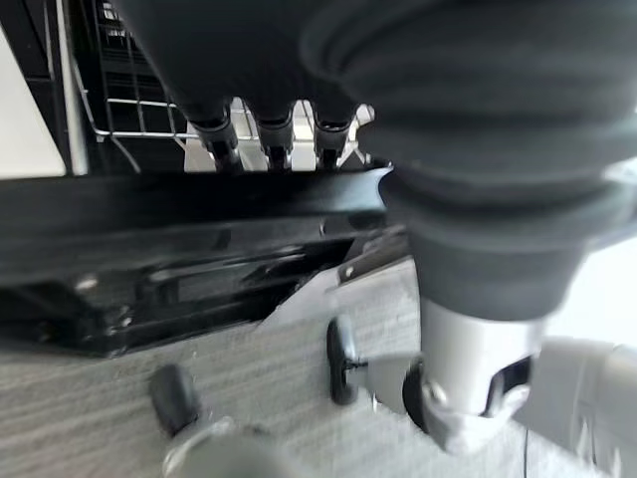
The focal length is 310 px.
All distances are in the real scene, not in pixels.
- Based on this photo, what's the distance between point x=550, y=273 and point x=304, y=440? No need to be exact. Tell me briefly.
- The Euclidean distance from point x=550, y=273 to point x=304, y=440 measures 70 centimetres.
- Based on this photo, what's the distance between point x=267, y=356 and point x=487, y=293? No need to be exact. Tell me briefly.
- The Euclidean distance from point x=267, y=356 to point x=487, y=293 measures 65 centimetres.
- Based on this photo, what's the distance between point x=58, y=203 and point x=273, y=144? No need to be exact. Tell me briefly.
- The Euclidean distance from point x=58, y=203 to point x=273, y=144 measures 9 centimetres.
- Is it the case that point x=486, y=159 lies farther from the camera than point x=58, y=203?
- No.
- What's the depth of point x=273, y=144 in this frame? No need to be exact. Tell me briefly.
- Point x=273, y=144 sits 14 centimetres from the camera.
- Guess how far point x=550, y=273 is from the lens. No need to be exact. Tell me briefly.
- The distance from the camera to point x=550, y=273 is 6 centimetres.
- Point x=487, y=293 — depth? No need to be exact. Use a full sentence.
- The distance from the camera to point x=487, y=293 comes out to 6 centimetres.
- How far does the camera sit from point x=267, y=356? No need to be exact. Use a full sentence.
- From the viewpoint of this photo, point x=267, y=356 is 66 centimetres away.
